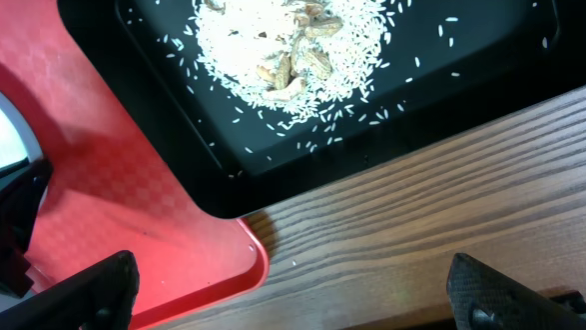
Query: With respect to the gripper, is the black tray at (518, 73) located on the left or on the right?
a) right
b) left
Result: a) right
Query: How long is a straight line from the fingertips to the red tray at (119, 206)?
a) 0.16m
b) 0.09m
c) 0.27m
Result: c) 0.27m
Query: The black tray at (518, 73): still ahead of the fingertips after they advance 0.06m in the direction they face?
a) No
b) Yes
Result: b) Yes
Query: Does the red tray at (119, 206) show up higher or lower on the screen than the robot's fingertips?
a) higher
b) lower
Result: a) higher
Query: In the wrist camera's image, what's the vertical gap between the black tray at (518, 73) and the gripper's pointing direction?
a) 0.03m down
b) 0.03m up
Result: b) 0.03m up
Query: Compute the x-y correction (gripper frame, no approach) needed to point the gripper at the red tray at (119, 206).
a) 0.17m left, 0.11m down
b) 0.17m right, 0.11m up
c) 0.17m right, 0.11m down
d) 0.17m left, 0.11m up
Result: a) 0.17m left, 0.11m down
